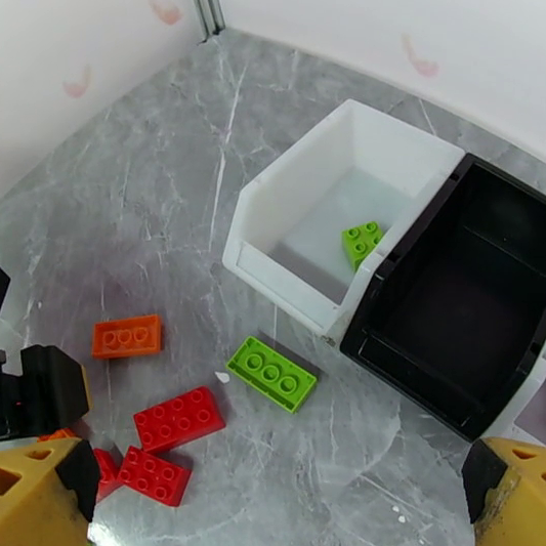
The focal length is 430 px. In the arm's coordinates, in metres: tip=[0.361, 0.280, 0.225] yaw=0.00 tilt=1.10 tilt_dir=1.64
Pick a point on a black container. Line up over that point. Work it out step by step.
Black container: at (458, 308)
Where the gripper would land: (322, 504)
Gap right in the image ≈ 0.119 m
Gap up in the image ≈ 0.144 m
Image right, in the arm's axes = (cos(yaw), sin(yaw)) = (cos(0.00), sin(0.00)) = (1.000, 0.000)
Image up, in the arm's axes = (-sin(yaw), cos(yaw)) = (0.000, 1.000)
Move = gap right * image right + gap up * image up = 0.119 * (1.000, 0.000) + 0.144 * (0.000, 1.000) = (0.119, 0.144) m
New position = tip + move = (0.361, 0.280) + (0.119, 0.144) = (0.480, 0.424) m
Distance to move = sqrt(0.119^2 + 0.144^2) = 0.187 m
Lined up before moving (within 0.02 m)? 0.187 >= 0.02, so no
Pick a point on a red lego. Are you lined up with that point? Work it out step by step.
Red lego: at (187, 417)
Where the gripper would land: (322, 504)
Gap right in the image ≈ -0.095 m
Gap up in the image ≈ 0.065 m
Image right, in the arm's axes = (cos(yaw), sin(yaw)) = (cos(0.00), sin(0.00)) = (1.000, 0.000)
Image up, in the arm's axes = (-sin(yaw), cos(yaw)) = (0.000, 1.000)
Move = gap right * image right + gap up * image up = -0.095 * (1.000, 0.000) + 0.065 * (0.000, 1.000) = (-0.095, 0.065) m
New position = tip + move = (0.361, 0.280) + (-0.095, 0.065) = (0.266, 0.345) m
Distance to move = sqrt((-0.095)^2 + 0.065^2) = 0.115 m
Lined up (within 0.02 m)? 0.115 >= 0.02, so no
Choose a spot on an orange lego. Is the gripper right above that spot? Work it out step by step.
Orange lego: at (136, 335)
Where the gripper would land: (322, 504)
Gap right in the image ≈ -0.150 m
Gap up in the image ≈ 0.137 m
Image right, in the arm's axes = (cos(yaw), sin(yaw)) = (cos(0.00), sin(0.00)) = (1.000, 0.000)
Image up, in the arm's axes = (-sin(yaw), cos(yaw)) = (0.000, 1.000)
Move = gap right * image right + gap up * image up = -0.150 * (1.000, 0.000) + 0.137 * (0.000, 1.000) = (-0.150, 0.137) m
New position = tip + move = (0.361, 0.280) + (-0.150, 0.137) = (0.211, 0.417) m
Distance to move = sqrt((-0.150)^2 + 0.137^2) = 0.203 m
Lined up (within 0.02 m)? 0.203 >= 0.02, so no
